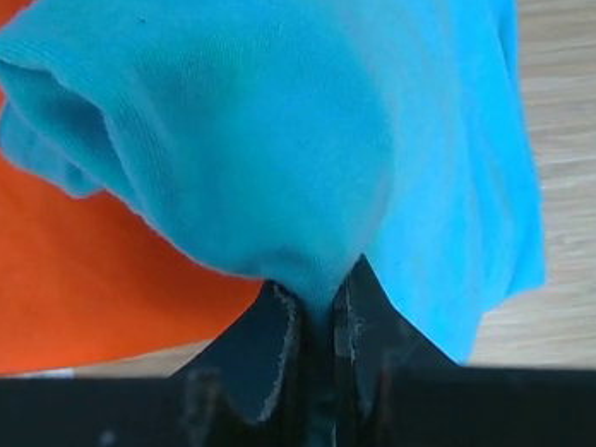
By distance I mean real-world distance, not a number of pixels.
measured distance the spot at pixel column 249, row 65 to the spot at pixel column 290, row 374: 3.0 inches
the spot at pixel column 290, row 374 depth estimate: 3.2 inches
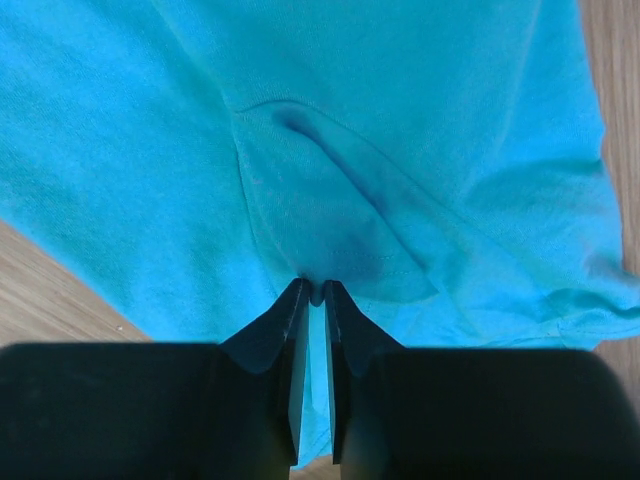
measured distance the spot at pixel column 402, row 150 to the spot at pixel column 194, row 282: 3.7 inches
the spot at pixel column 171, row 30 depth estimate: 3.9 inches
